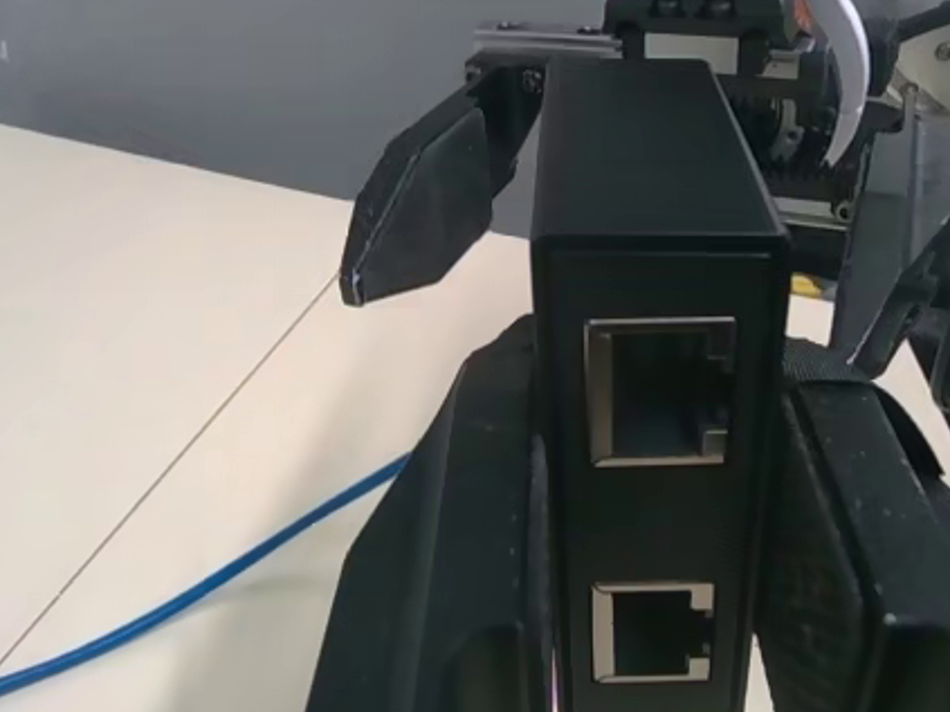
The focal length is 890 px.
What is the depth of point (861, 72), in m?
0.179
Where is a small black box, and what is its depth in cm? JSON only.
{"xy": [661, 243], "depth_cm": 7.1}
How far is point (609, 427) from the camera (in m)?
0.076
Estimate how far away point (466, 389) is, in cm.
8.0
